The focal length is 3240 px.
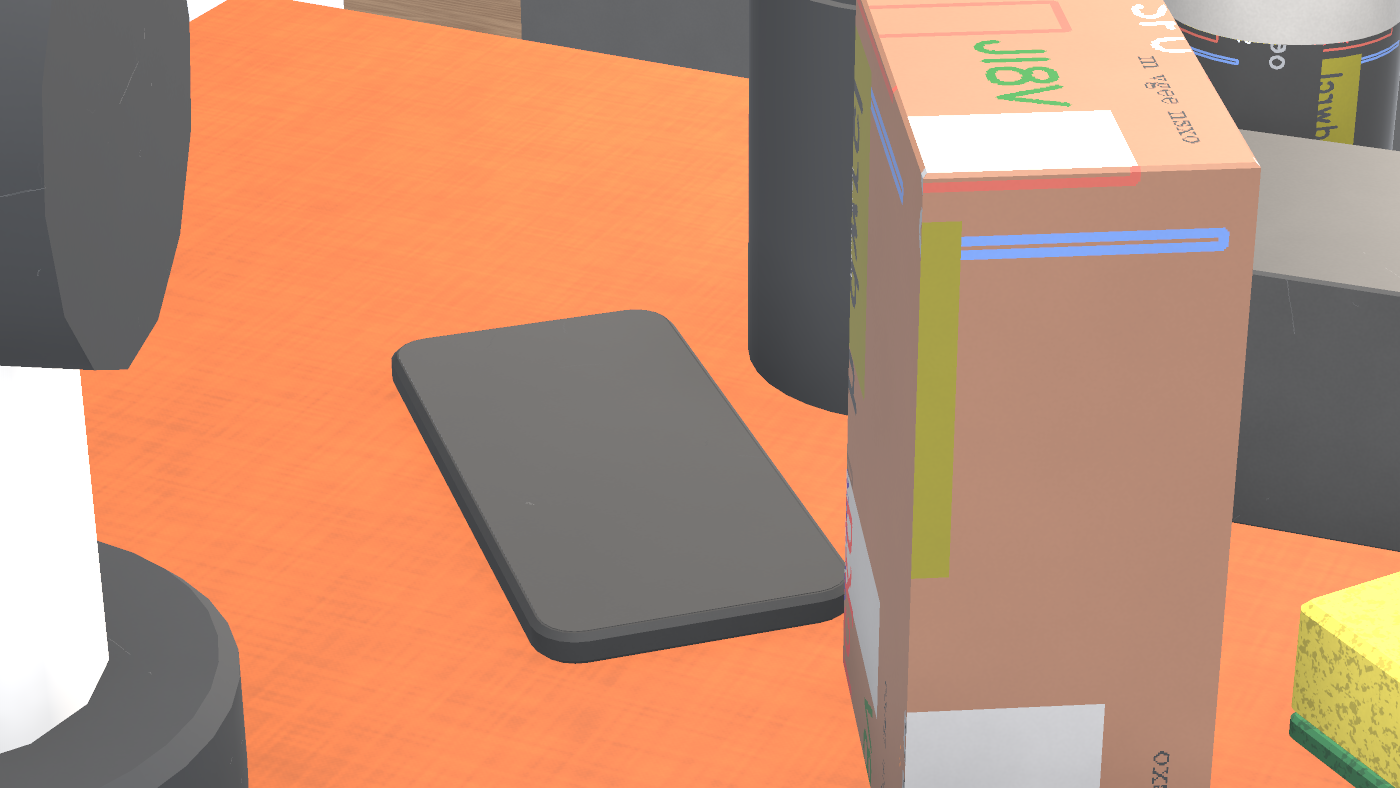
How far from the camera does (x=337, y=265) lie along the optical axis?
915 millimetres

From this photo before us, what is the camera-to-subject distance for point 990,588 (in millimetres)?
604

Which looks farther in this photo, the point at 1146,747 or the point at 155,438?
the point at 155,438

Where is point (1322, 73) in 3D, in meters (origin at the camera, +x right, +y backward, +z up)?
(0.160, -0.831, 0.082)

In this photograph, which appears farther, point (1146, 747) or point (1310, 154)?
point (1310, 154)

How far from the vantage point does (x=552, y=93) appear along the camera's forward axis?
1.030m

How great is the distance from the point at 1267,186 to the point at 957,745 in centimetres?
22.9

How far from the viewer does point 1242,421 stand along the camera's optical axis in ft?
2.523

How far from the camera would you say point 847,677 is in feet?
2.353

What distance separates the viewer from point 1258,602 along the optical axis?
749 mm

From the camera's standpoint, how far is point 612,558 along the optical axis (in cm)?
75.2

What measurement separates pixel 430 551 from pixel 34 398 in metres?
0.176

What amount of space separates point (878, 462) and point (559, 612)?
0.374 feet

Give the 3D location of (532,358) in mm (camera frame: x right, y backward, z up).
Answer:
(-44, -844, 9)

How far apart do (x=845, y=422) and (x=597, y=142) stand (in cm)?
19.8

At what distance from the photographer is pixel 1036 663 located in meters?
0.613

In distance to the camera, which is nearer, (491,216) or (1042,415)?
(1042,415)
